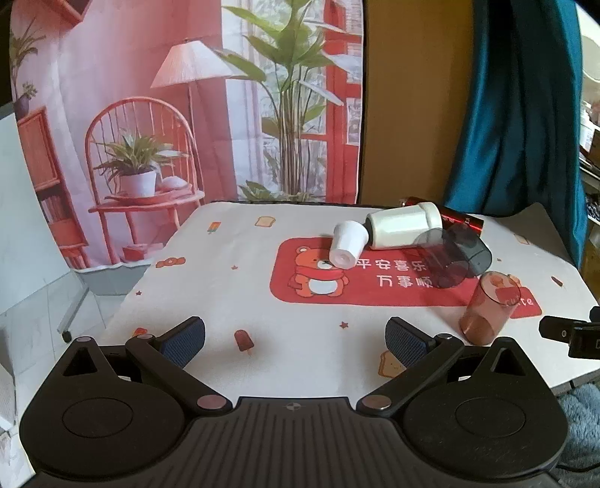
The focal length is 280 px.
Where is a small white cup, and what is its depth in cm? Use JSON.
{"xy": [351, 236], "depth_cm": 45.4}
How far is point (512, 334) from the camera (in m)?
0.323
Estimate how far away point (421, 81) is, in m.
0.541
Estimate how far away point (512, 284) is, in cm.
29.6
